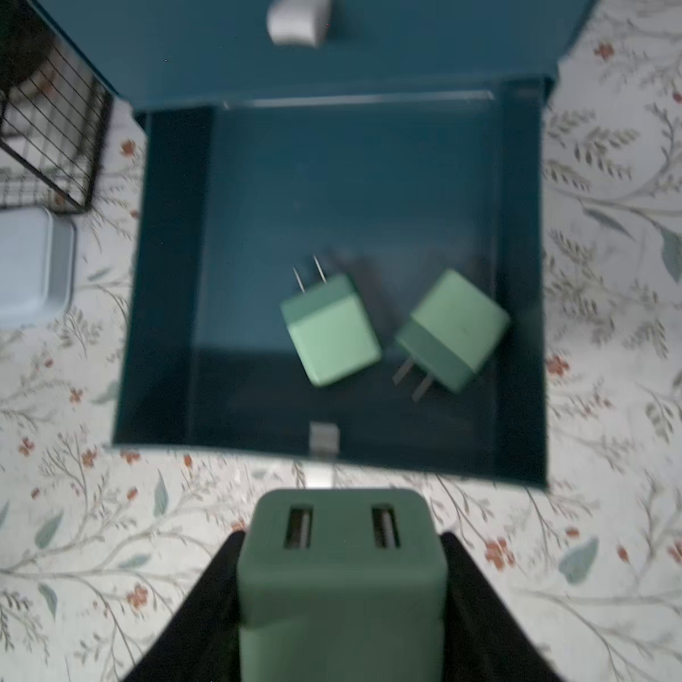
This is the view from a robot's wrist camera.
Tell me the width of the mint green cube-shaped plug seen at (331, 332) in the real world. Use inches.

~1.5 inches.

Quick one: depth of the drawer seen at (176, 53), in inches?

~5.8 inches.

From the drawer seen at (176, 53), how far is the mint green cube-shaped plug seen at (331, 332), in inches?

~4.9 inches.

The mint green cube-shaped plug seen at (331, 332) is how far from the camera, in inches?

~7.6 inches.

